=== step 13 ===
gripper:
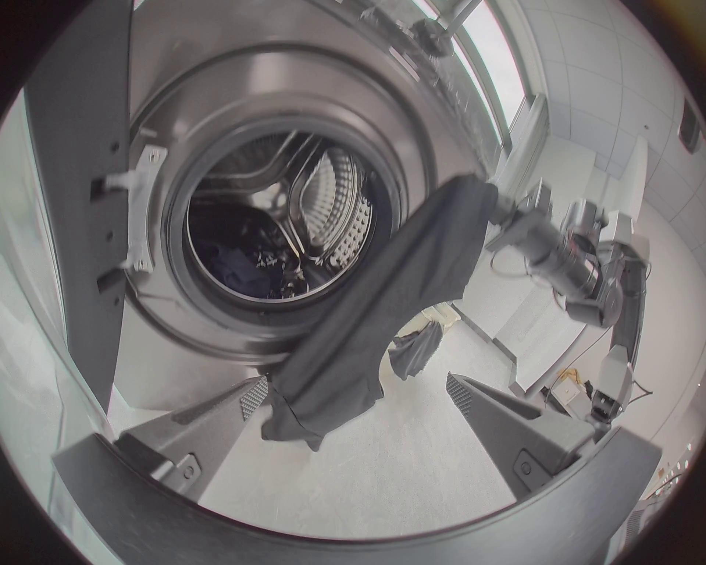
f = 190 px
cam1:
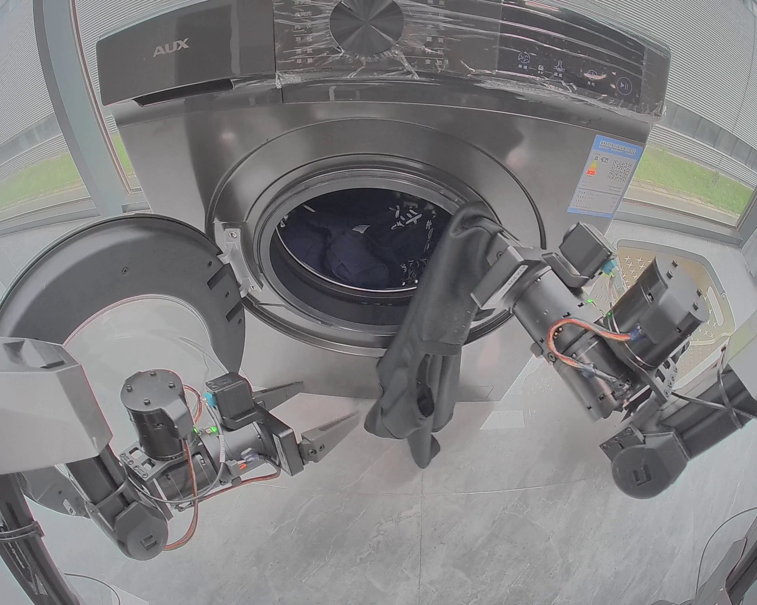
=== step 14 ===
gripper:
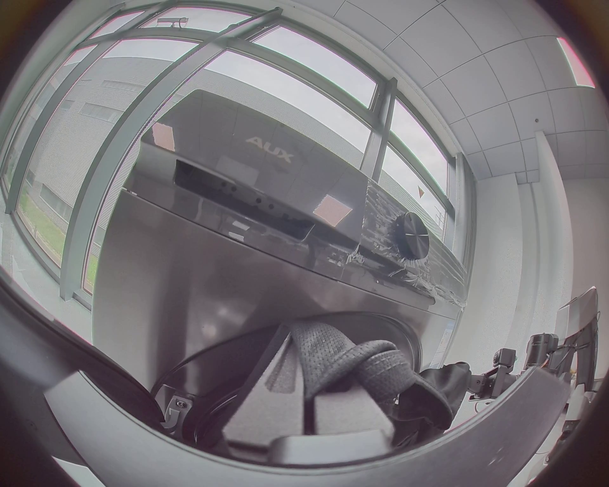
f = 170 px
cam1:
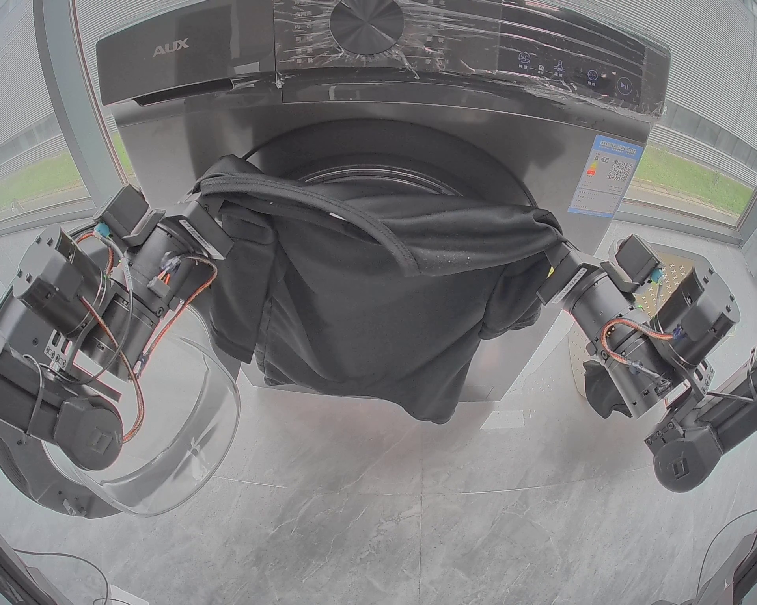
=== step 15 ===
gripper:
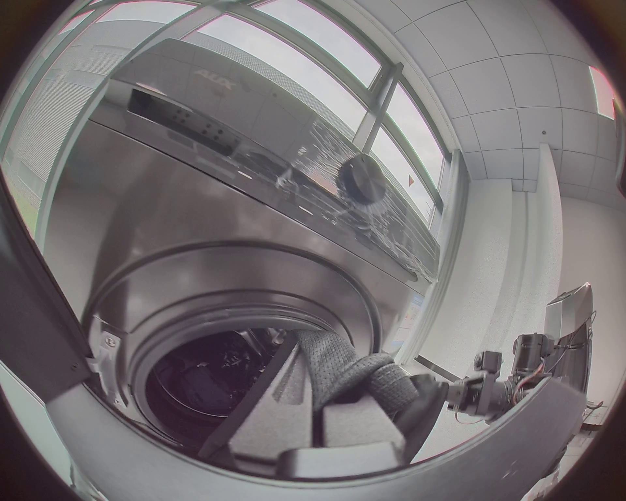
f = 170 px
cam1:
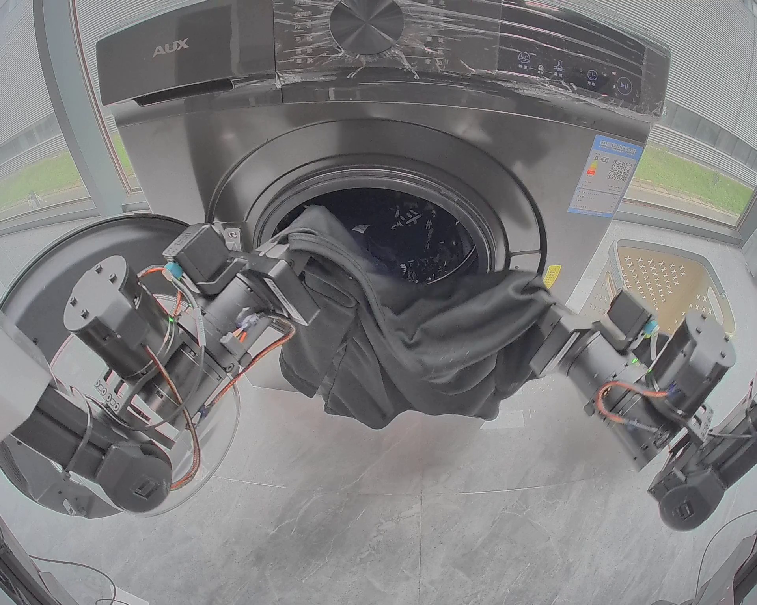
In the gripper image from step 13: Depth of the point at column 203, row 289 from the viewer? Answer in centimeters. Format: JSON {"estimate_cm": 22.6}
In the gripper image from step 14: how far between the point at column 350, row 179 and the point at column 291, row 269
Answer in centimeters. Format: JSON {"estimate_cm": 11.0}
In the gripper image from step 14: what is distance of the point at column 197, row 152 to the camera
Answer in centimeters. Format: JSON {"estimate_cm": 10.5}
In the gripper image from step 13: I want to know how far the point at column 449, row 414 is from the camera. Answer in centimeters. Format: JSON {"estimate_cm": 74.8}
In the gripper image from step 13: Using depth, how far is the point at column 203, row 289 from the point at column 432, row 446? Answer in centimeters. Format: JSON {"estimate_cm": 85.9}
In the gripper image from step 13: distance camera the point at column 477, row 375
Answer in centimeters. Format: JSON {"estimate_cm": 121.7}
